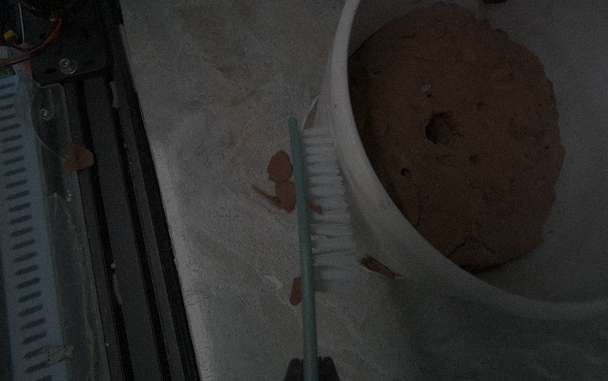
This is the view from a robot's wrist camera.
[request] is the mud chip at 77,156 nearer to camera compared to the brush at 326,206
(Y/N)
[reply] N
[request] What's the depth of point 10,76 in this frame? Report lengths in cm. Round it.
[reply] approx. 24 centimeters
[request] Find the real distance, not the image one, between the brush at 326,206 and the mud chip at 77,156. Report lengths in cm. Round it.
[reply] approx. 27 centimeters
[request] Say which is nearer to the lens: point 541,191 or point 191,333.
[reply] point 541,191
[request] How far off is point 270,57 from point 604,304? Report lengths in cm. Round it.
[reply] approx. 29 centimeters
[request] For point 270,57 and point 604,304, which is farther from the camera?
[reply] point 270,57
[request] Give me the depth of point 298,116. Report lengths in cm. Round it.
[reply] approx. 27 centimeters
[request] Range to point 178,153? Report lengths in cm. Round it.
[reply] approx. 26 centimeters
